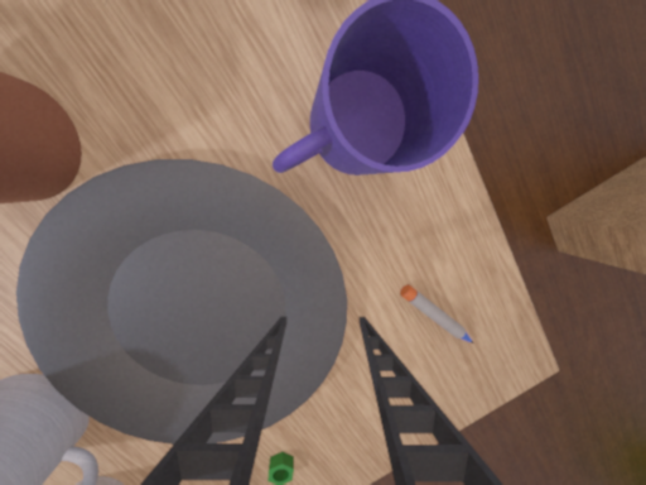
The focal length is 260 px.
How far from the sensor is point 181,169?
19.1cm

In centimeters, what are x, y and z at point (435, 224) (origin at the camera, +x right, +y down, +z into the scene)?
(10.4, -1.7, 24.2)

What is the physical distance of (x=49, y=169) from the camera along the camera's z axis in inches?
6.83

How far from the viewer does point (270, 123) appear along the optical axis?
0.674 ft

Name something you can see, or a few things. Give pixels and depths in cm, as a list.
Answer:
- marker [434, 312]: 24.8 cm
- mug [390, 91]: 20.7 cm
- nut [280, 462]: 26.8 cm
- plate [177, 294]: 22.3 cm

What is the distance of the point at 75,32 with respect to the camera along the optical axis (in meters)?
0.178

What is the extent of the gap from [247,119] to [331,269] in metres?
0.137

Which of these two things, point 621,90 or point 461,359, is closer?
point 461,359

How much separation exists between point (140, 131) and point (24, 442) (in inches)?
9.51

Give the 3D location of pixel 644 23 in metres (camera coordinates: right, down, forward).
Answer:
(1.061, -0.723, 0.865)

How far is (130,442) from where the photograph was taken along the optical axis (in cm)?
25.5

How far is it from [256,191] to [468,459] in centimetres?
18.6

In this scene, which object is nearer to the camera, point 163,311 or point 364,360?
point 163,311

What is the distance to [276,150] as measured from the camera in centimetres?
21.1

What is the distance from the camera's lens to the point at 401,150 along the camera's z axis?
204 millimetres

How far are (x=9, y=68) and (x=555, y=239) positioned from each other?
4.529ft

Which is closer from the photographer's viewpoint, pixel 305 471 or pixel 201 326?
pixel 201 326

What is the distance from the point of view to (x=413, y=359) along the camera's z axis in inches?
10.75
